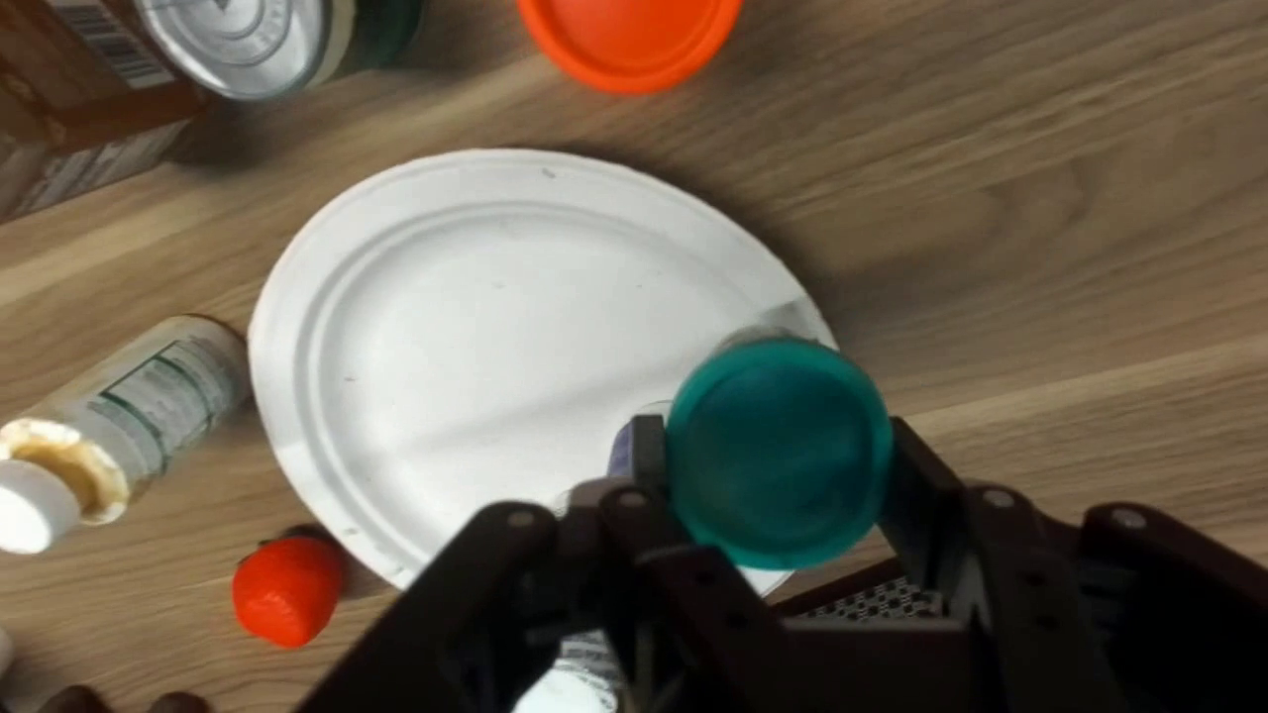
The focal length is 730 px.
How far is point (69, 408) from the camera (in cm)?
22.3
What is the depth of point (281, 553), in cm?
30.9
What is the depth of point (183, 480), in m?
0.326
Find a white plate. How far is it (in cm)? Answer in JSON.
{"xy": [475, 328], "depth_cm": 26.6}
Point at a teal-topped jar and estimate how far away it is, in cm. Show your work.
Location: (784, 442)
Edge pixels: (694, 370), (862, 538)
Size in the image = √((862 - 694)² + (538 - 370)²) = 238 px
Actual size ≈ 5.2 cm
Distance from the camera = focal length × actual size / size in the image = 730 × 5.2 / 238 = 15.9 cm
